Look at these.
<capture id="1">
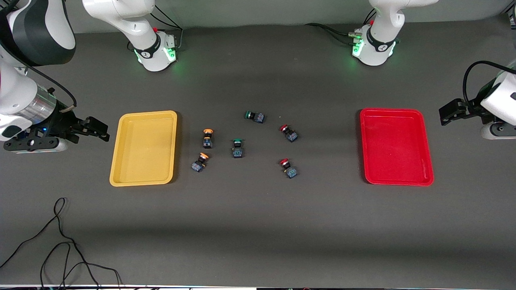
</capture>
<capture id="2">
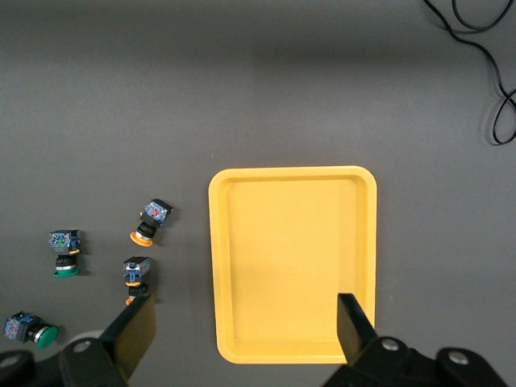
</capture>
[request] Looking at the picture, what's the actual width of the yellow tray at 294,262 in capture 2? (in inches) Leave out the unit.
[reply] 11
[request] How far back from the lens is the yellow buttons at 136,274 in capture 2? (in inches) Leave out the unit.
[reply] 21
